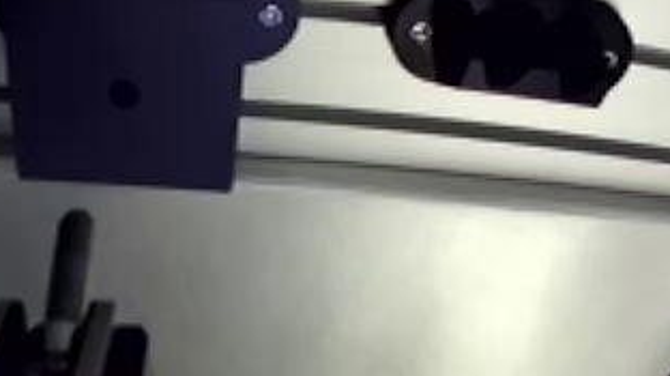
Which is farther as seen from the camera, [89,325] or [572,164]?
[572,164]

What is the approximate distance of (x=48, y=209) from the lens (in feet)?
1.18

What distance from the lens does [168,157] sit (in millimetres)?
270

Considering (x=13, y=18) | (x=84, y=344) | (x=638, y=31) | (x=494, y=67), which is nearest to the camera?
(x=84, y=344)

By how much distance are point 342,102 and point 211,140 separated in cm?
9.1

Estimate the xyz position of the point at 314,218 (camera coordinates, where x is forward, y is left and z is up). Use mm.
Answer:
(374, 9, -14)

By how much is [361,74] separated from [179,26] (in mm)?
112

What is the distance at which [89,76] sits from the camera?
24.7cm

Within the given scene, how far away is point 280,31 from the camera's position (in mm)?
311

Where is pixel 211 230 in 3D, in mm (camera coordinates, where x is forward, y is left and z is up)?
(375, 57, -20)

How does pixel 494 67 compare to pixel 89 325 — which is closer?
pixel 89 325

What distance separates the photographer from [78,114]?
0.26 meters

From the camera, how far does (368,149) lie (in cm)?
36.3

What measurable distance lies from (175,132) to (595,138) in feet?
0.67

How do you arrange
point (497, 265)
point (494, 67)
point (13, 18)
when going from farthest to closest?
point (497, 265), point (494, 67), point (13, 18)

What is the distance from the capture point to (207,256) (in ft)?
1.27

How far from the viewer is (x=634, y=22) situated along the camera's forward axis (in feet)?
1.07

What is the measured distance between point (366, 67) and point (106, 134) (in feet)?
0.39

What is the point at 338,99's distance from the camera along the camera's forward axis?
1.126 feet

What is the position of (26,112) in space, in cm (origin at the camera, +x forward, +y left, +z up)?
(25.2, 9.9, 2.5)

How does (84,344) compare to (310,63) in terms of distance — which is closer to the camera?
(84,344)

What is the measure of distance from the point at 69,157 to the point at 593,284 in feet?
0.90

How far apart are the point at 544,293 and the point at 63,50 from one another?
0.28m
